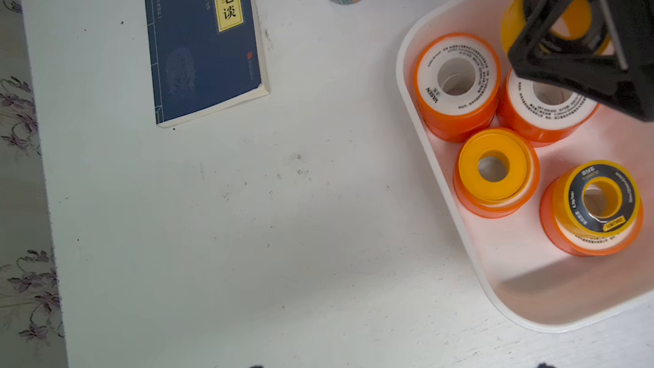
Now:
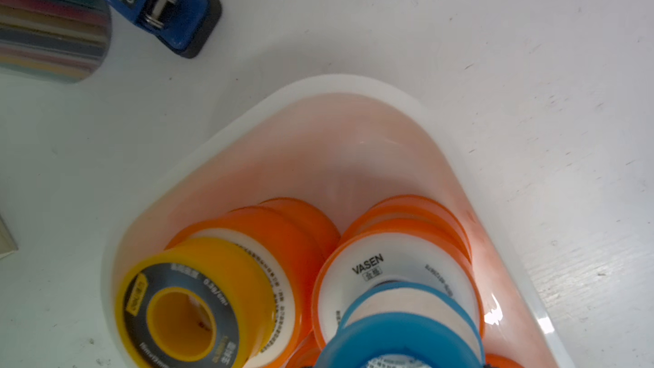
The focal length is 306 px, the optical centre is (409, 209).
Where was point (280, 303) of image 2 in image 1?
[488, 76]
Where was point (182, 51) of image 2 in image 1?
out of view
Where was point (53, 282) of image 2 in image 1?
[287, 115]
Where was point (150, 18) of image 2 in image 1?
out of view
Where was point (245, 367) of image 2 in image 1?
[459, 113]
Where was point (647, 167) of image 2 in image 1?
out of view
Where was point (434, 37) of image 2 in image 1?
out of view
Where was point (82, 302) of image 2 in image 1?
[302, 129]
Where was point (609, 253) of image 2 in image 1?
out of view
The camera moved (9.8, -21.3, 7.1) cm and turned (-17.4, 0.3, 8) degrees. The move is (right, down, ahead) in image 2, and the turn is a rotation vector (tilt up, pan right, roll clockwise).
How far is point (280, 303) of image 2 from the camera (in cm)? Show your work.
Same point in image 1: (488, 76)
Lens distortion: small, but non-square pixels can throw off triangulation
Estimated depth ≈ 13.1 cm
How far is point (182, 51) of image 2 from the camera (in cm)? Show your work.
Same point in image 1: out of view, so can't triangulate
Estimated depth ≈ 16.4 cm
